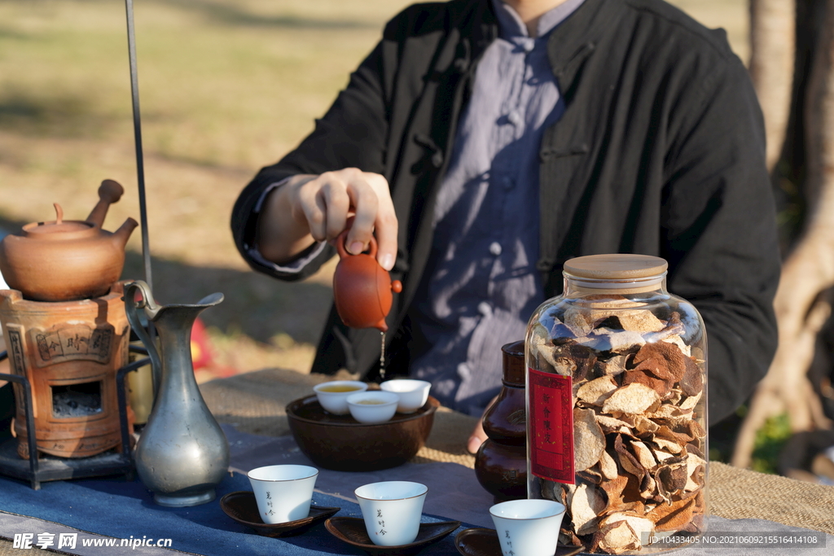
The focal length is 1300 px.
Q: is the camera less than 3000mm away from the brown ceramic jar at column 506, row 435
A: yes
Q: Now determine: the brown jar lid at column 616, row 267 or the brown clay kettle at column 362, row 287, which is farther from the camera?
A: brown clay kettle
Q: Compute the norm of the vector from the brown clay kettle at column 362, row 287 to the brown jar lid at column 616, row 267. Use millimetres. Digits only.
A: 276
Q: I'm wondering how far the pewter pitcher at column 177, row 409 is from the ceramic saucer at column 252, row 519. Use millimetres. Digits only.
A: 132
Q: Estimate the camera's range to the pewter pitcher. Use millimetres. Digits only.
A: 1176
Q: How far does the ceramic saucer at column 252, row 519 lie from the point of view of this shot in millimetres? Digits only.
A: 1115
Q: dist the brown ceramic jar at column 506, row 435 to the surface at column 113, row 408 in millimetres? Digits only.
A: 394
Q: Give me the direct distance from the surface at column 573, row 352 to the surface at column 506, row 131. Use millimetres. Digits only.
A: 615
